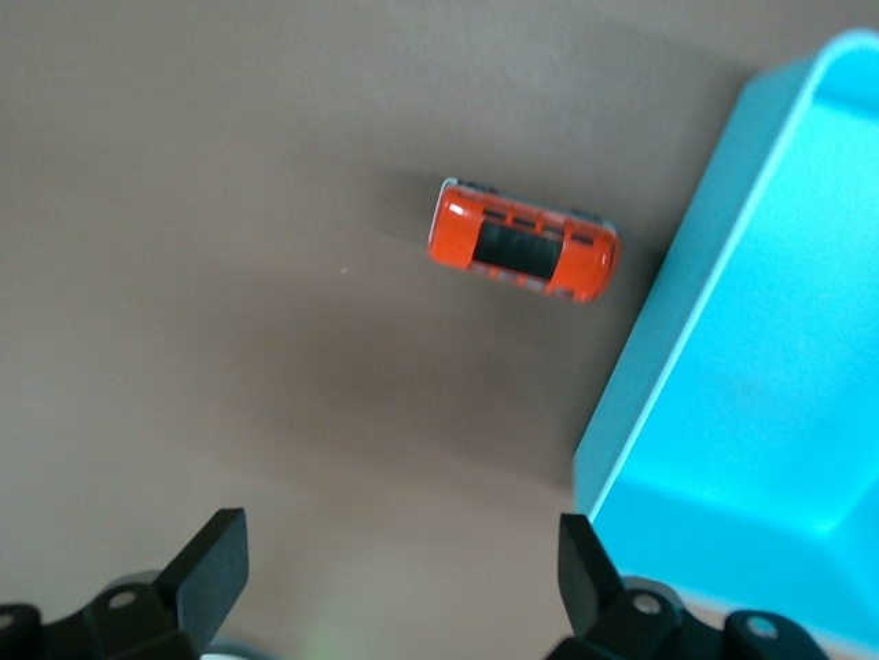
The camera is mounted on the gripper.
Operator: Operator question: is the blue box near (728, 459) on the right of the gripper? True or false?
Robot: True
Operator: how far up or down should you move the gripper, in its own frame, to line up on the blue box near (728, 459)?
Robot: Down by 6.9 cm
